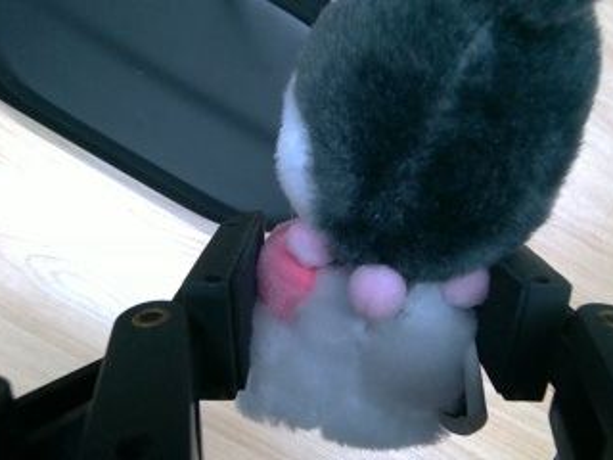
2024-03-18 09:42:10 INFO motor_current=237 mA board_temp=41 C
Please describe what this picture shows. A black gripper holds a dark and pale grey plush toy with pink pompoms above a light wood-grain surface, beside a dark tray-like object.
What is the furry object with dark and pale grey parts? It is a plush toy.
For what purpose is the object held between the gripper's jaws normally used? It is normally used as a toy for play or cuddling.
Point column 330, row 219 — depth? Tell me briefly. 7.7 centimetres, roughly.
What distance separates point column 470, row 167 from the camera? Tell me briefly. Estimated at 6.8 centimetres.
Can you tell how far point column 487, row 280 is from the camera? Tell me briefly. Around 8.5 centimetres.
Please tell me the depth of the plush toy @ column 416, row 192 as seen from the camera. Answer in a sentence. Its depth is about 7.1 centimetres.
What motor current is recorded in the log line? 237 mA
